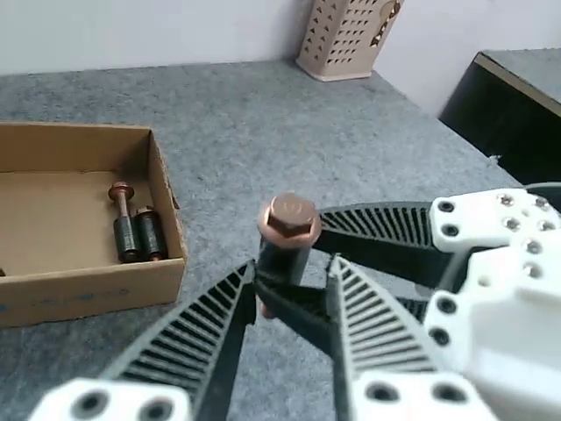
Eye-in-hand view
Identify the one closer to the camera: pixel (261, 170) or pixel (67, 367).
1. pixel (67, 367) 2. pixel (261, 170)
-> 1. pixel (67, 367)
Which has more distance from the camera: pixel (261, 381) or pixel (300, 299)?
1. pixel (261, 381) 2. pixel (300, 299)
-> 1. pixel (261, 381)
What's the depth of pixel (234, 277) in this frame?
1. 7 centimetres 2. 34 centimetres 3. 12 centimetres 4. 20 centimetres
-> 3. 12 centimetres
